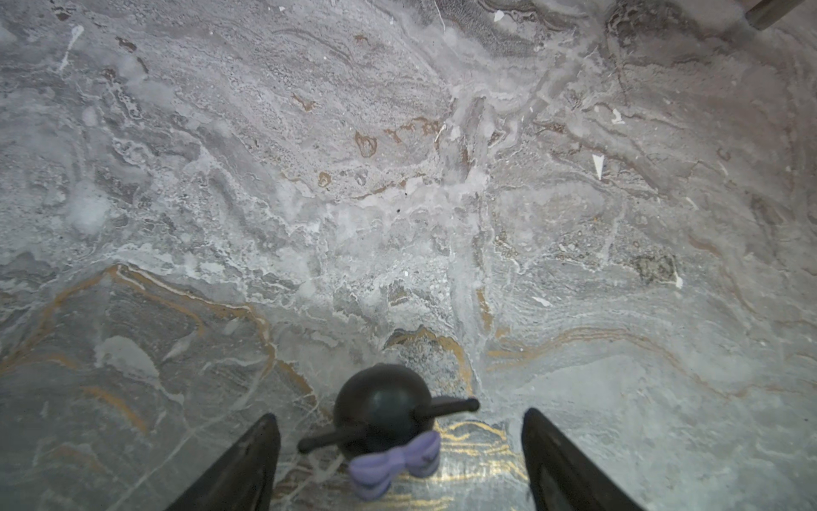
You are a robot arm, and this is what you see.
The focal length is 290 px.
Ignoring left-right and up-down, how far ahead of the fingers along the approach axis is the pointed-eared figurine @ (x=379, y=404)? Tell me briefly.
Approximately 0.9cm.
Measure the sideways offset of the pointed-eared figurine @ (x=379, y=404) from the jaws. Tell me briefly.
About 0.8cm left, I think.
